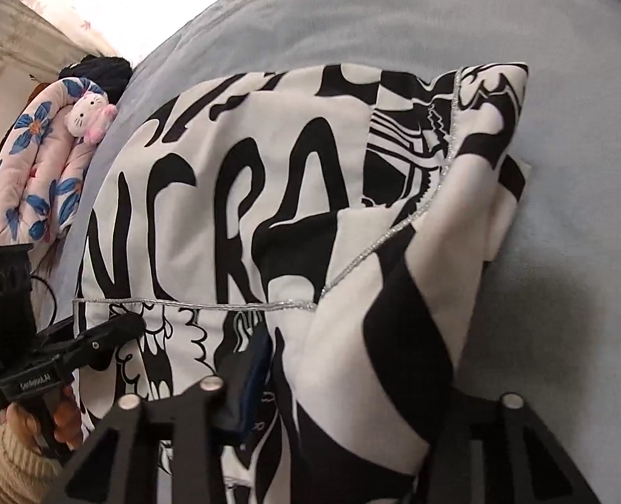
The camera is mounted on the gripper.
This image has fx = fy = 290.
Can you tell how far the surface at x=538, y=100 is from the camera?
Roughly 11.4 cm.
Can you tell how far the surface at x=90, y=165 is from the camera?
Roughly 72.2 cm.
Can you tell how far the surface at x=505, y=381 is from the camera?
Roughly 8.8 cm.
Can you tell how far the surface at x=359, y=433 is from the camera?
Roughly 5.6 cm.
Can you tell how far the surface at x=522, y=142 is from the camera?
Roughly 11.7 cm.
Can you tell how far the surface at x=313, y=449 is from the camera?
Roughly 5.9 cm.
